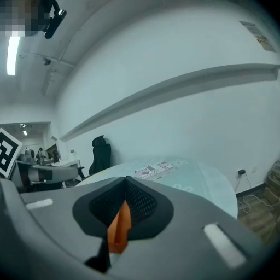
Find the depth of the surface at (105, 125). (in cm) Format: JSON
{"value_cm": 121}

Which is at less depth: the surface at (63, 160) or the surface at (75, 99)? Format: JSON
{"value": "surface at (75, 99)"}

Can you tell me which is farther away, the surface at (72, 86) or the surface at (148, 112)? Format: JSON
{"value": "surface at (72, 86)"}

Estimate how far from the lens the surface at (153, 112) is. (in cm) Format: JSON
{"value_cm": 92}

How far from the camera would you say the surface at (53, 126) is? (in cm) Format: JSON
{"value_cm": 180}

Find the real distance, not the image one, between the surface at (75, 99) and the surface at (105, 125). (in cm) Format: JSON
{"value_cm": 97}

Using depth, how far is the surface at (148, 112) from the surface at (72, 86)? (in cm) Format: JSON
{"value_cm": 184}

